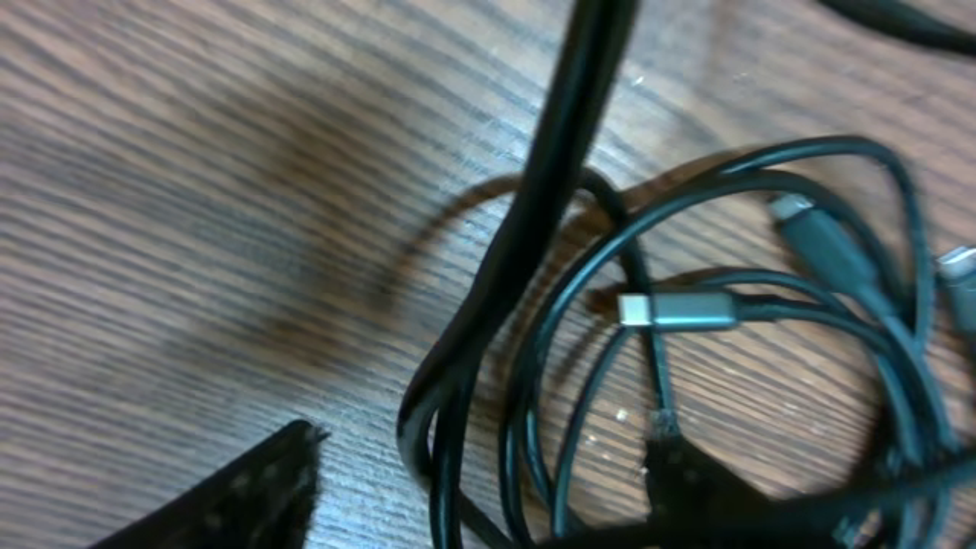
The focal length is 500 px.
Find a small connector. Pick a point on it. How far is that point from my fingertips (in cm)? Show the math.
Where the fingertips would meet: pixel (484, 451), depth ~ 9.5 cm
Small connector: pixel (676, 311), depth ~ 12.1 cm
Forward = object depth - fingertip depth = 12.1 - 9.5 = 2.6 cm
Right of the fingertips ~ 4.7 cm
Down from the fingertips ~ -2.5 cm
Straight-line distance = sqrt(forward**2 + right**2 + down**2) = sqrt(2.6**2 + 4.7**2 + (-2.5)**2) = 5.9 cm
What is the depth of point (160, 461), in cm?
11.6
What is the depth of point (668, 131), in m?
0.127
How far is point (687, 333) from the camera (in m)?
0.136
